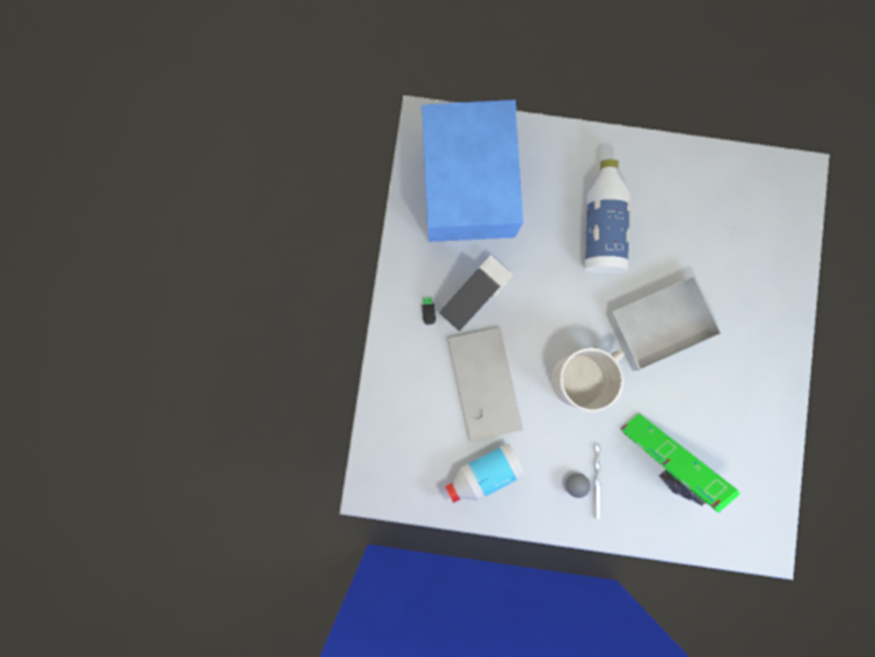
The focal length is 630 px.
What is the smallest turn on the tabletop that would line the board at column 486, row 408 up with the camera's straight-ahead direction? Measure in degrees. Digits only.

15

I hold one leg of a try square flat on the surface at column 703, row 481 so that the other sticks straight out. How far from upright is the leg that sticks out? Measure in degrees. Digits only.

52

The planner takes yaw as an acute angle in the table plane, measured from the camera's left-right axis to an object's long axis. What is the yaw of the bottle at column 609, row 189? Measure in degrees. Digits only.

87

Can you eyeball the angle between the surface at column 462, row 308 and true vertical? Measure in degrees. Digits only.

71

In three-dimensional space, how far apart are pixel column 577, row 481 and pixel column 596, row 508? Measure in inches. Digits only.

2.5

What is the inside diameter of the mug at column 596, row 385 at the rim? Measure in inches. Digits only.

3.5

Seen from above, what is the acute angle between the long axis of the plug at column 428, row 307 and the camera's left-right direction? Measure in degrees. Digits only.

84

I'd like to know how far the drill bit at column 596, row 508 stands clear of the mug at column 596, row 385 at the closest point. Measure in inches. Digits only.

2.5

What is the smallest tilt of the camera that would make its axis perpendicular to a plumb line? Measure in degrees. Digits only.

85

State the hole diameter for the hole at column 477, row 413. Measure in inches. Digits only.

0.8

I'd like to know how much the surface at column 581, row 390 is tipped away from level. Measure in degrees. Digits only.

0

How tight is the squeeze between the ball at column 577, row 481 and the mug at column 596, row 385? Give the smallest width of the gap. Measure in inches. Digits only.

4.0

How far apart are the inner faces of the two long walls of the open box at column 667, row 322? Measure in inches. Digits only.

3.9

